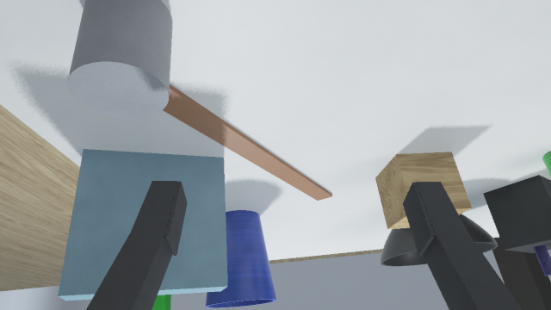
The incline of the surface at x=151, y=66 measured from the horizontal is 90 degrees.
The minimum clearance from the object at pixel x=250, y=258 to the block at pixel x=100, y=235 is 0.091 meters.
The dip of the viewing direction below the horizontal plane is 27 degrees.
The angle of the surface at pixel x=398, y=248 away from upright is 21 degrees.
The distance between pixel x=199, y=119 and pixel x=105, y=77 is 0.089 meters.
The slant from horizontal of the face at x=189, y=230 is 90 degrees.
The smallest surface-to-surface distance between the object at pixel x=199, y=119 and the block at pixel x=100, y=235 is 0.014 meters.
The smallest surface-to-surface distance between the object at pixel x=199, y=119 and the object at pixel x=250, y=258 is 0.068 meters.
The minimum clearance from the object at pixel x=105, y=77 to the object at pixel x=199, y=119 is 0.010 meters.
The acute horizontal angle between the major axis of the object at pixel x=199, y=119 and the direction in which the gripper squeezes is 58 degrees.
